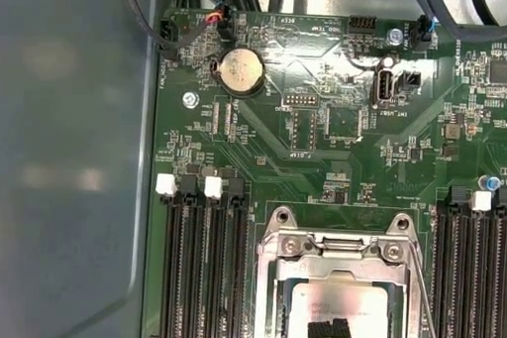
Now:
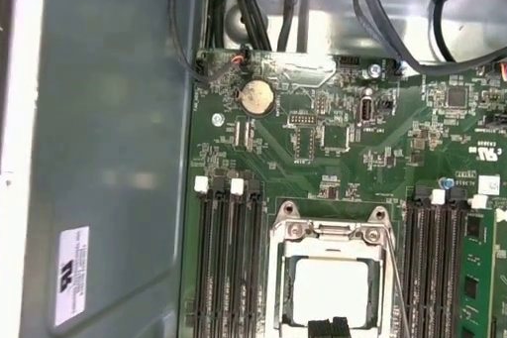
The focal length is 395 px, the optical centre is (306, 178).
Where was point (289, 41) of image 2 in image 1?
[284, 1]
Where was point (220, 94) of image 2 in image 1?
[193, 68]
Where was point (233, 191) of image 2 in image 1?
[208, 194]
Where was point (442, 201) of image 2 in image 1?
[487, 207]
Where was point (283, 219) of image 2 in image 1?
[276, 230]
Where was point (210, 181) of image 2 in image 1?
[178, 181]
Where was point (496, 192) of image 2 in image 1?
out of view
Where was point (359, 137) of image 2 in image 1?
[375, 123]
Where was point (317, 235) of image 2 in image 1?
[320, 251]
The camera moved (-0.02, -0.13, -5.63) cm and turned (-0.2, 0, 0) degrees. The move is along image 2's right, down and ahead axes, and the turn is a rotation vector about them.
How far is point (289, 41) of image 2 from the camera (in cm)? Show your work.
Same point in image 1: (284, 1)
Lens distortion: small
With the camera's turn undone = (284, 1) rotated by (0.2, 0, 0) degrees = (284, -1)
Parallax in y = -1 − 41 = -42 px
Pixels from centre = -1 − 178 = -179 px
Depth = (focal length × move down − pixels from centre × move ahead) ÷ parallax = (395 × (-0.13) − (-179) × (-5.63)) ÷ (-42) = (-51.35 − 1007.77) ÷ (-42) = -1059.12 ÷ (-42) = 25.2 cm
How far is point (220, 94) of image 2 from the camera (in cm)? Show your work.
Same point in image 1: (193, 68)
Lens distortion: small
With the camera's turn undone = (193, 68) rotated by (0.2, 0, 0) degrees = (193, 67)
Parallax in x = 193 − 220 = -27 px
Pixels from centre = 193 − 306 = -113 px
Depth = (focal length × move right − pixels from centre × move ahead) ÷ parallax = (395 × (-0.02) − (-113) × (-5.63)) ÷ (-27) = (-7.9 − 636.19) ÷ (-27) = -644.09 ÷ (-27) = 23.9 cm
